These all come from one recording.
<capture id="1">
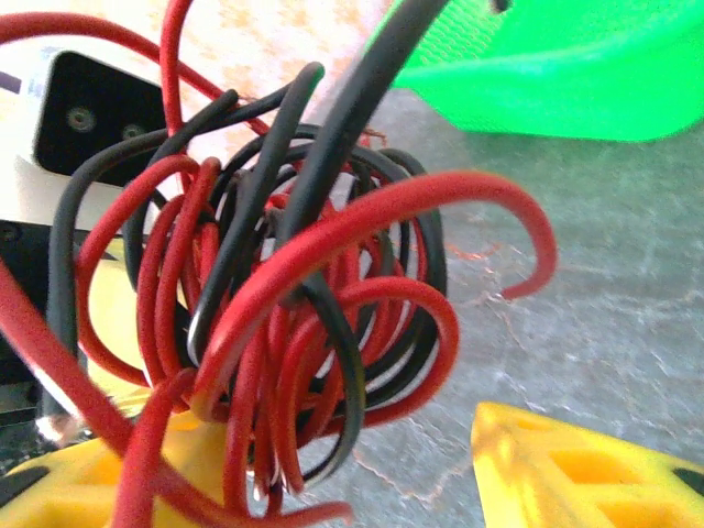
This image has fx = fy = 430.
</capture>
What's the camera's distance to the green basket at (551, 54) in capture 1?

approximately 8 inches

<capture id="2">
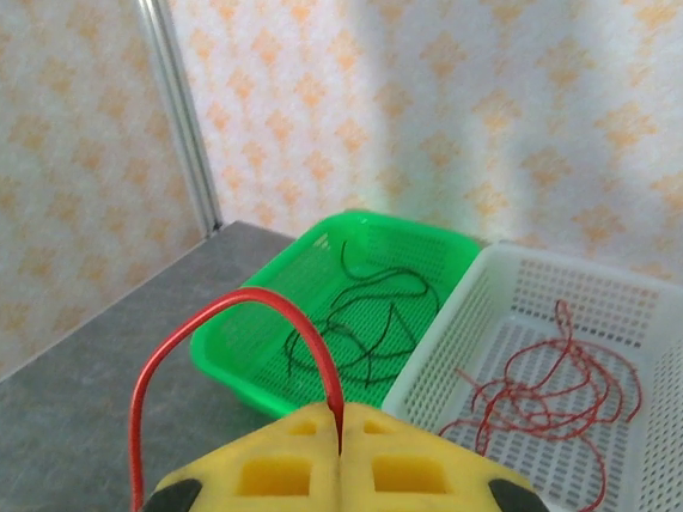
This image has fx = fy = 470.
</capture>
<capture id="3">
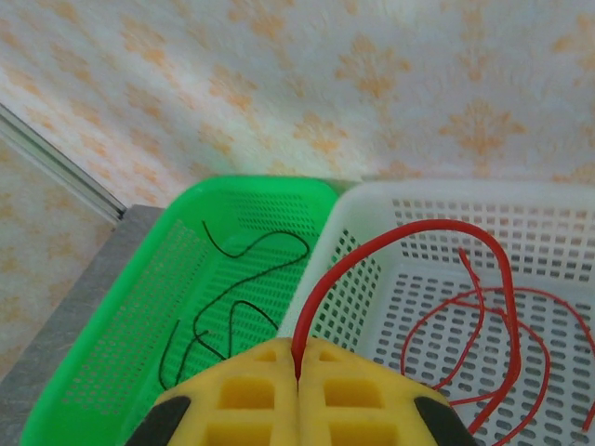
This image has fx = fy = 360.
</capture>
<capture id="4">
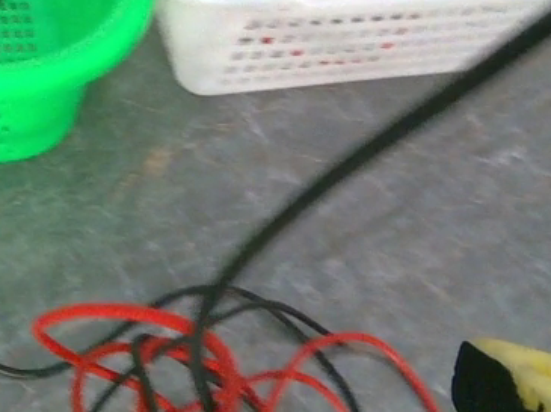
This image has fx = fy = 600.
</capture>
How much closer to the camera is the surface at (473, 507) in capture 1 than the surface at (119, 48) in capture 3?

6 inches

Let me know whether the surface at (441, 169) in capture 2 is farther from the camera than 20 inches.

yes

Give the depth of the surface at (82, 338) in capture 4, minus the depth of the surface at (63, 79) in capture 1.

4 inches

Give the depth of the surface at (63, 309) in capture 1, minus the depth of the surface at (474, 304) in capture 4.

-9 inches

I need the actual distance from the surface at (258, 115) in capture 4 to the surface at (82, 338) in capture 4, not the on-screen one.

approximately 6 inches

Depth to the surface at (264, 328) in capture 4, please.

approximately 11 inches

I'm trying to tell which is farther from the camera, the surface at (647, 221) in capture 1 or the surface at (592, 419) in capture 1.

the surface at (647, 221) in capture 1

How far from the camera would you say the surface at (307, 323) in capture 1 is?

approximately 3 inches

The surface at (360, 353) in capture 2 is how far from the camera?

approximately 25 inches

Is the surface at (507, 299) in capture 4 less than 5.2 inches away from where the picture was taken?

no

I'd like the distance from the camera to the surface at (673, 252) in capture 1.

approximately 8 inches

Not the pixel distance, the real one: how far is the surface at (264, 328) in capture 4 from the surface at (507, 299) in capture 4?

approximately 5 inches

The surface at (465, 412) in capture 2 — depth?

approximately 22 inches

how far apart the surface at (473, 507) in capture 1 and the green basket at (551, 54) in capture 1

approximately 9 inches

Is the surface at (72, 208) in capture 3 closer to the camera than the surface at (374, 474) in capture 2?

no

